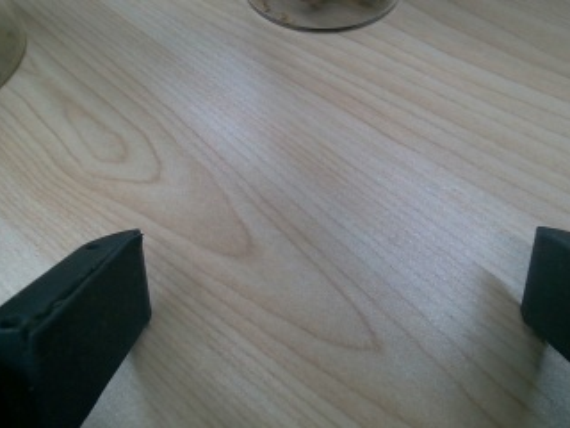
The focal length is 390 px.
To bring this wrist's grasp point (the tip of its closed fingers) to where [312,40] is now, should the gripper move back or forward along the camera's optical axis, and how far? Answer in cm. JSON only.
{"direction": "forward", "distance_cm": 2.7}

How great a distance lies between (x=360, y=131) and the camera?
11.9cm

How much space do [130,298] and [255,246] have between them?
1.44 inches

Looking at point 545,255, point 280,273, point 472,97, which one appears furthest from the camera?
point 472,97

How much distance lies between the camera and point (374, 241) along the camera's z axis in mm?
103

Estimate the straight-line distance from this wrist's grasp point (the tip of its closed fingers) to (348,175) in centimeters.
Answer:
1.9

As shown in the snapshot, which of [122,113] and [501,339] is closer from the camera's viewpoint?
[501,339]

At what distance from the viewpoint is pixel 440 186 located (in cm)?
11.0

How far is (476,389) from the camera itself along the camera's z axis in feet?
0.279

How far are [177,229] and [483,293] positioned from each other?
8.1 cm

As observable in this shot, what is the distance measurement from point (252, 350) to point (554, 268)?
0.066 meters

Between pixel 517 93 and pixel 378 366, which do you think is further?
pixel 517 93

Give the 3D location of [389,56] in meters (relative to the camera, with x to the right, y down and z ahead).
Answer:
(0.037, -0.055, 0.134)

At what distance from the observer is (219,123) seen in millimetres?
123

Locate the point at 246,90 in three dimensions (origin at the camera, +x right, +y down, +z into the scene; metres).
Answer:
(-0.013, -0.041, 0.129)

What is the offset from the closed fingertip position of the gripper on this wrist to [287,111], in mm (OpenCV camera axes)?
(-11, -39, 12)

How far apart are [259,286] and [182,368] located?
2.6 cm

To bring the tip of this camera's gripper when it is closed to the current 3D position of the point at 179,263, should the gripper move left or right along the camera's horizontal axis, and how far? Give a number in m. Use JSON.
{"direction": "left", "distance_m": 0.040}

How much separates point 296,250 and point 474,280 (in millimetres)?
46

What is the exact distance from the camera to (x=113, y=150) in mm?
119

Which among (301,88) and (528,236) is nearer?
(528,236)

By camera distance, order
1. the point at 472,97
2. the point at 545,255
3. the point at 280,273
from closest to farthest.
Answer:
1. the point at 545,255
2. the point at 280,273
3. the point at 472,97

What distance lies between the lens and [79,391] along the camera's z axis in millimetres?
60

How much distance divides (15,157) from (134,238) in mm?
72

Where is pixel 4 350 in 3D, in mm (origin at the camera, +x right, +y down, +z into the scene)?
(-36, 17, 50)

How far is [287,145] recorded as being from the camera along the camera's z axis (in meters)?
0.118

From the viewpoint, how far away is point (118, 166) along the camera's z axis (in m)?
0.117
